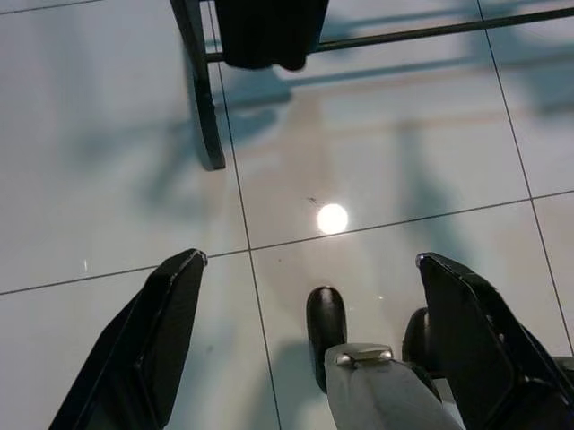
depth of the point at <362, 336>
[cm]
The point at <362, 336> sits about 65.0 cm away.
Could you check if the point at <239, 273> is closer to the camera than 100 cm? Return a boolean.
True
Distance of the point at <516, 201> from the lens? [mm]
710 mm or so.
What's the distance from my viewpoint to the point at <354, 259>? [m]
About 0.676 m from the camera.
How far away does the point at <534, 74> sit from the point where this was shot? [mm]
771 mm, roughly.
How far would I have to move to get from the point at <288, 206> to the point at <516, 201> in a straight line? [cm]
I get 44.5 cm.
